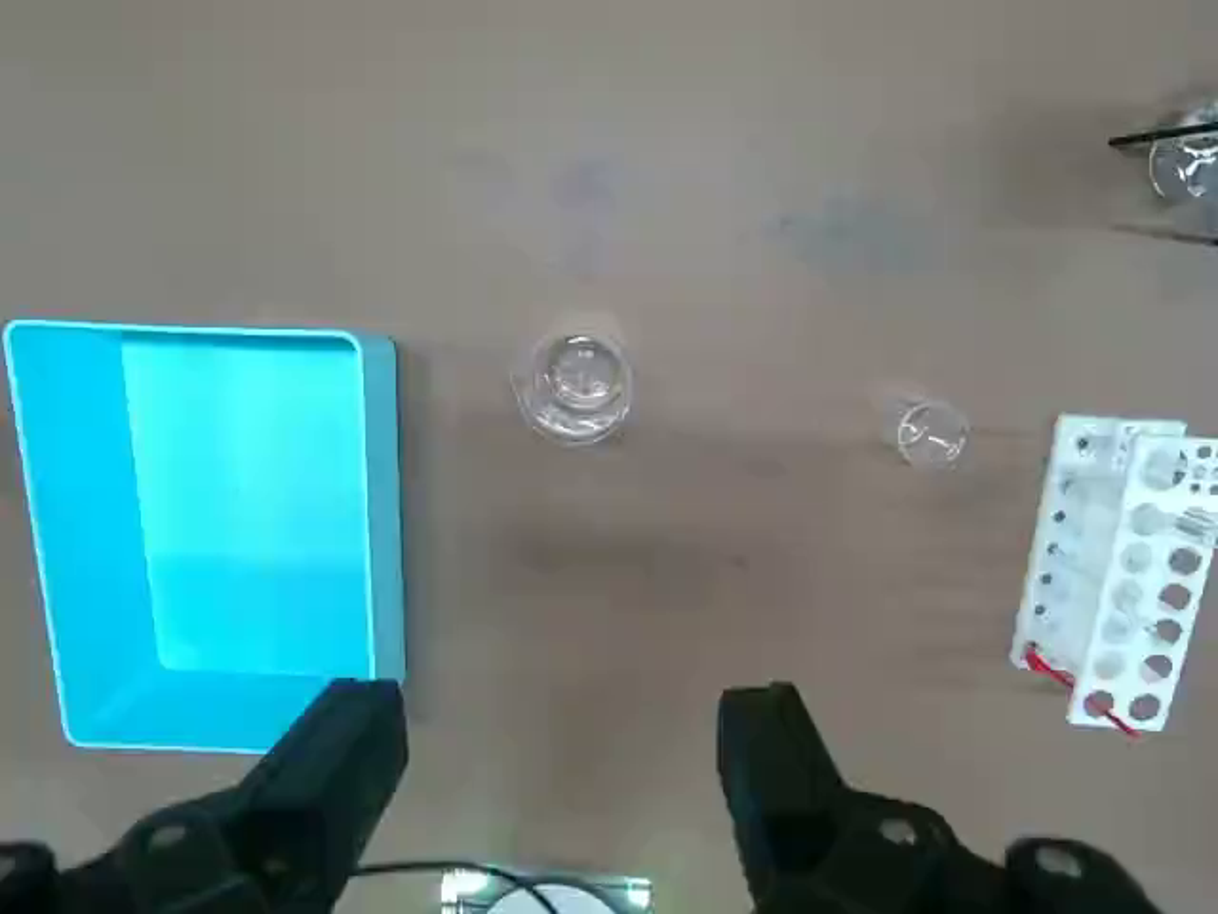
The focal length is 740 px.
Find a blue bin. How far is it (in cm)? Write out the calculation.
Pixel: (381, 516)
Edge pixels: (201, 328), (210, 751)
Apparent span = √((210 − 201)² + (751 − 328)²) = 423 px
True span ≈ 33.8 cm
Depth = focal length × true span / apparent span = 740 × 33.8 / 423 = 59.1 cm
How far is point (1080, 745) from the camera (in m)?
0.659
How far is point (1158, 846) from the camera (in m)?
0.681
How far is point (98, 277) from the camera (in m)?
0.581
